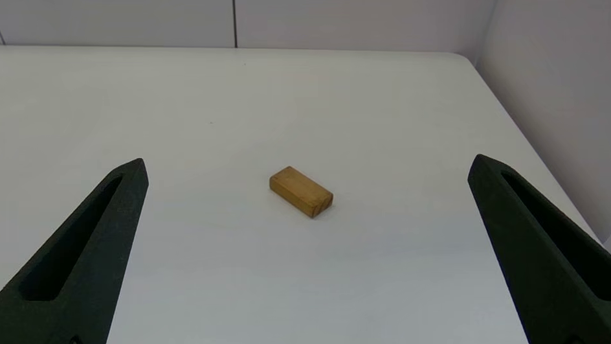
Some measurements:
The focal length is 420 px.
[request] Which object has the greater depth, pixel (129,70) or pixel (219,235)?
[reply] pixel (129,70)
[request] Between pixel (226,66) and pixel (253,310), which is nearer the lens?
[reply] pixel (253,310)
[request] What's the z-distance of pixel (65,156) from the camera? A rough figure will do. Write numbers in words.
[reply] four hundred twenty-six millimetres
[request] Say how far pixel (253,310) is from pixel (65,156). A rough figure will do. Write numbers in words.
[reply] two hundred seventy-nine millimetres
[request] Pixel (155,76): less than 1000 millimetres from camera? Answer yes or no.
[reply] yes
